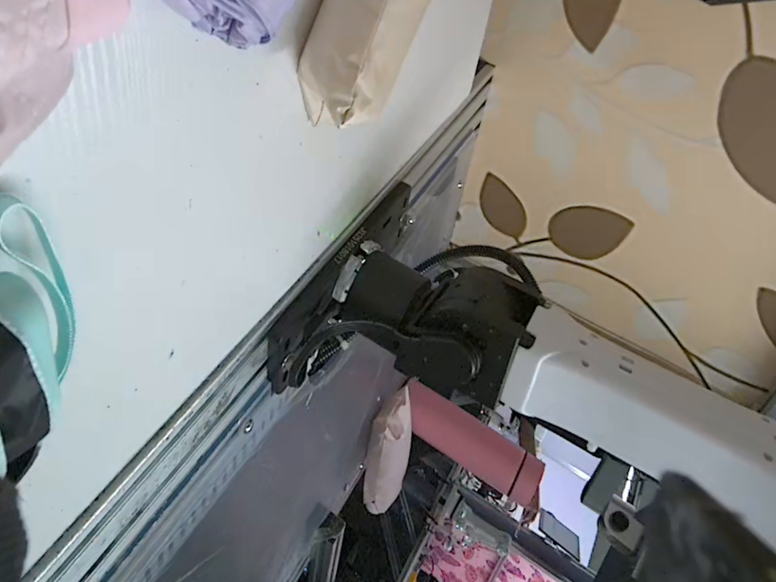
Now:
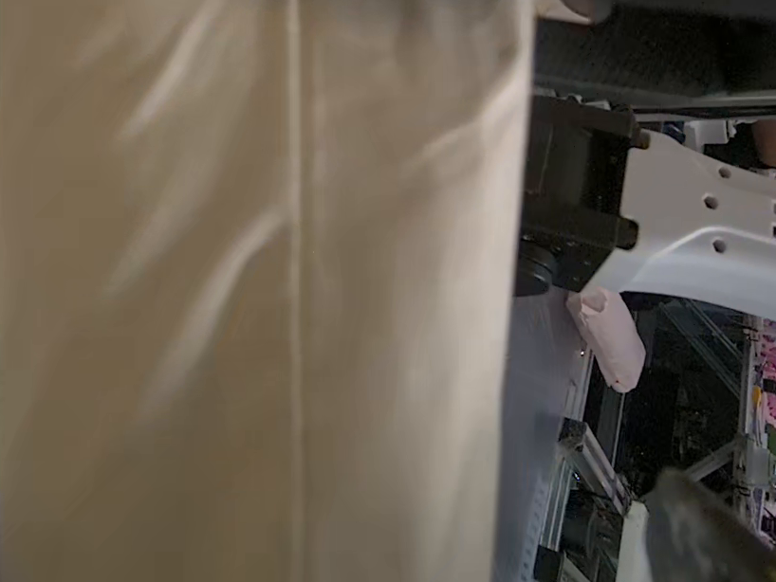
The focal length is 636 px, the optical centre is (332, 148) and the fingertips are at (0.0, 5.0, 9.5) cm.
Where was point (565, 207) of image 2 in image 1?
[496, 314]
